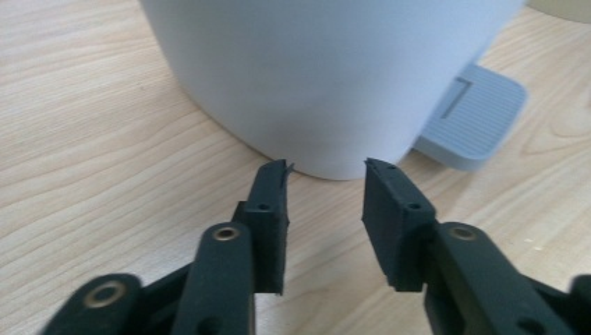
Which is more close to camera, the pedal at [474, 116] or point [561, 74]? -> the pedal at [474, 116]
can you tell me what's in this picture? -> a dark two-fingered gripper reaches toward a big pale rounded container with a grey ribbed pedal-like piece beside it, all on a wooden surface.
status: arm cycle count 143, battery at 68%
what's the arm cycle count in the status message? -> 143 cycles
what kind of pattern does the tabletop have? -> light wood grain
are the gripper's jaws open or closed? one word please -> open
